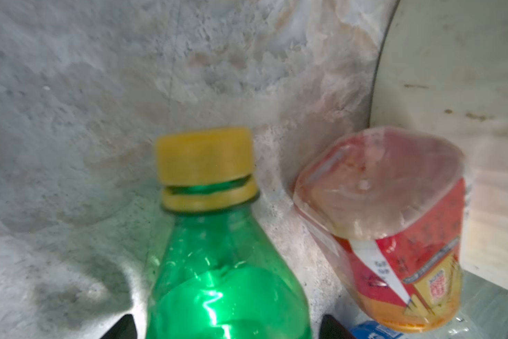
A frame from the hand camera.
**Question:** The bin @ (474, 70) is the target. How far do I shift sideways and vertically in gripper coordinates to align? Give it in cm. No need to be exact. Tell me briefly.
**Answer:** It's 11 cm to the right and 9 cm up.

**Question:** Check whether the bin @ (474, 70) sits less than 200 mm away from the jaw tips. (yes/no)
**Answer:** Yes

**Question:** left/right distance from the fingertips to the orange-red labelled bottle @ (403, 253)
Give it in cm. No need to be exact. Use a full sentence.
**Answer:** The horizontal offset in the image from the tool tip to the orange-red labelled bottle @ (403, 253) is 6 cm to the right.

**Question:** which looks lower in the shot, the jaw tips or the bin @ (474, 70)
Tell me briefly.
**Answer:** The jaw tips are lower in the shot.

